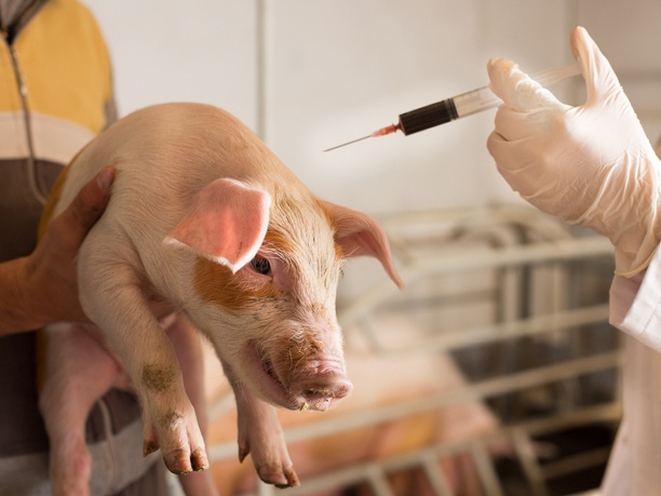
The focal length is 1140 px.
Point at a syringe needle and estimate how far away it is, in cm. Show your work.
Position in the image: (372, 134)
Endpoints: (323, 150), (398, 126)
Size in the image = sqrt((398 - 323)^2 + (150 - 126)^2) = 79 px
Physical size ≈ 4.9 cm
Distance from the camera = focal length * physical size / size in the image = 1140 * 4.9 / 79 = 70.7 cm
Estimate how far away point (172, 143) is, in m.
0.684
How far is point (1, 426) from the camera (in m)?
0.788
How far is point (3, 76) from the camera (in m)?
0.821
